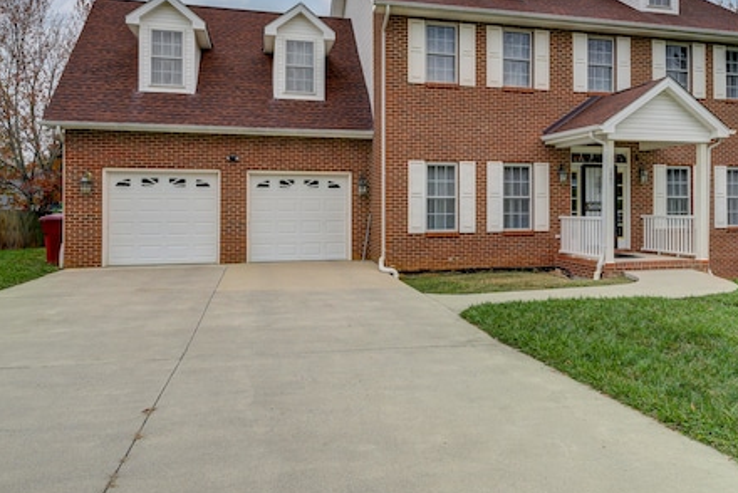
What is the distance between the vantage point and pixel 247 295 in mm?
9225

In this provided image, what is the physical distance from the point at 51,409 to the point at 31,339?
258 centimetres

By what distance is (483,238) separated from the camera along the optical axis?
12893 millimetres

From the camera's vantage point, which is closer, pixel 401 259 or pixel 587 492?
pixel 587 492

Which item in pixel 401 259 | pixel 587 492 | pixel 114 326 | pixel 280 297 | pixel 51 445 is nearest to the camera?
pixel 587 492

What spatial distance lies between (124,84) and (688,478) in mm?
13382

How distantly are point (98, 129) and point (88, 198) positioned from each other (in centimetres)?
145

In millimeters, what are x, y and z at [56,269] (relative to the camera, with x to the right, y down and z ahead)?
(-6369, 431, 12757)

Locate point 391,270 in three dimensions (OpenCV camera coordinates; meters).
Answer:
(0.48, 0.48, 12.04)

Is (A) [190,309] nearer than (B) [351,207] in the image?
Yes

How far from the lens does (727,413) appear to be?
392cm

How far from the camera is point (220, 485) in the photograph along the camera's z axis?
3182 mm

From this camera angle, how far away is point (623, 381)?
468 centimetres

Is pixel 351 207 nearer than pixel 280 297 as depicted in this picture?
No

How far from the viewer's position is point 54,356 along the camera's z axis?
19.5 ft

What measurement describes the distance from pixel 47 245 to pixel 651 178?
13914 millimetres

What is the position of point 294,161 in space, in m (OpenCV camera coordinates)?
(-1.67, -1.93, 13.50)

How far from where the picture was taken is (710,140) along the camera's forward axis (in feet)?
37.3

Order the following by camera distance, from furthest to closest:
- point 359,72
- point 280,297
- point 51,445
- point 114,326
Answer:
point 359,72 > point 280,297 > point 114,326 > point 51,445

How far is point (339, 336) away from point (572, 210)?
865cm

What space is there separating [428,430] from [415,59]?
9.87 m

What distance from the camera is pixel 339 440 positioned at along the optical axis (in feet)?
12.3

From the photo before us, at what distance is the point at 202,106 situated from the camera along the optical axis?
1330 centimetres
